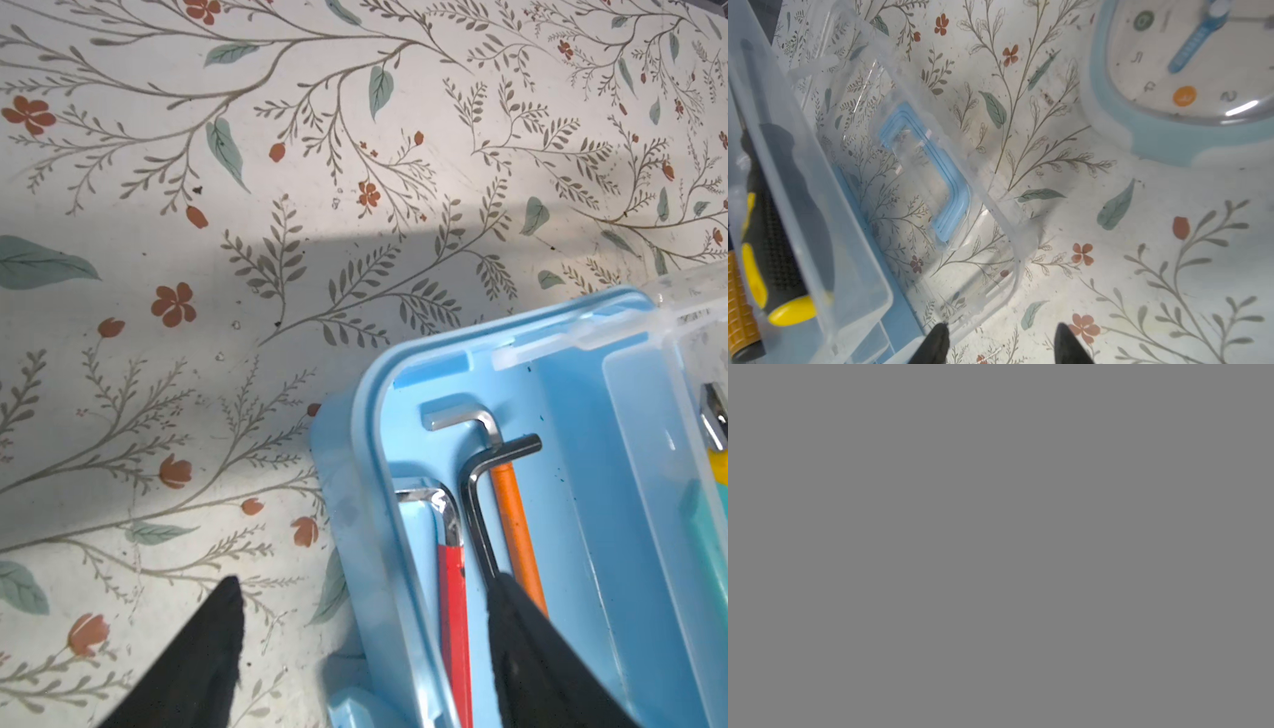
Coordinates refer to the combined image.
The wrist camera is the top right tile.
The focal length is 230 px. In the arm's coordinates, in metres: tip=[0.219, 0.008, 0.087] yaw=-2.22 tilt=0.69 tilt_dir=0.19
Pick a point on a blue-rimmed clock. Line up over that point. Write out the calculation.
Blue-rimmed clock: pixel (1214, 72)
Spot straight below the gripper: (1058, 278)
Offset right in the picture ≈ 0.074 m
Offset up in the picture ≈ 0.099 m
Picture right, in the arm's axes = (cos(yaw), sin(yaw)) = (cos(-2.22), sin(-2.22)) = (-0.605, -0.797)
Picture up, in the arm's axes = (-sin(yaw), cos(yaw)) = (0.797, -0.605)
Move = offset right × picture right + offset up × picture up = 0.074 × (-0.605, -0.797) + 0.099 × (0.797, -0.605) = (0.034, -0.119) m
Target = tip + move = (0.219, 0.008) + (0.034, -0.119) = (0.253, -0.111) m
Distance to move = √(0.034² + (-0.119)²) = 0.124 m
Lined up before moving (within 0.02 m)? 0.124 ≥ 0.02, so no
